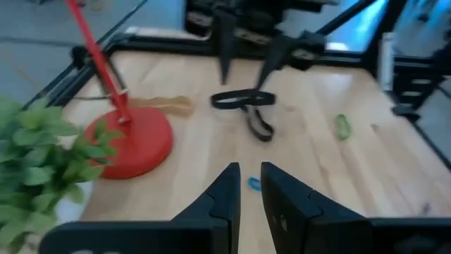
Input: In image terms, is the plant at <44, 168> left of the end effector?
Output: Yes.
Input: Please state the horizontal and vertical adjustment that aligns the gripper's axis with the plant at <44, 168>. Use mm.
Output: 176 millimetres to the left / 48 millimetres down.
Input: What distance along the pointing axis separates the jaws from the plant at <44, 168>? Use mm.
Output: 84 millimetres.
